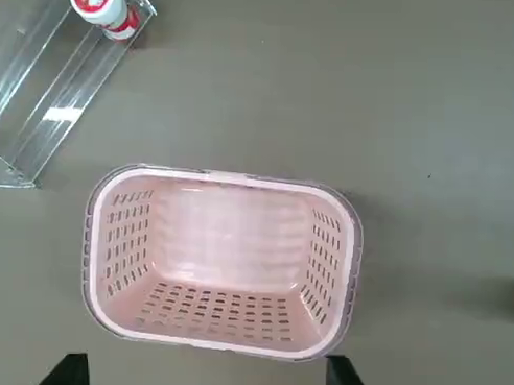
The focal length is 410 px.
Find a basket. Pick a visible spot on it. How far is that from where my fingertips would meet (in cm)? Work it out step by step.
Where the fingertips would meet: pixel (210, 361), depth ≈ 15.6 cm
Basket: pixel (240, 263), depth ≈ 61.3 cm
Forward = object depth − fingertip depth = 61.3 − 15.6 = 45.7 cm
Right of the fingertips ≈ 2.2 cm
Down from the fingertips ≈ 0.0 cm
Straight-line distance = √(forward² + right² + down²) = √(45.7² + 2.2² + 0.0²) = 45.8 cm
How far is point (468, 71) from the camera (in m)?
0.555
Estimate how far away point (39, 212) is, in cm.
62.6
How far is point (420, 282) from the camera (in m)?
0.605
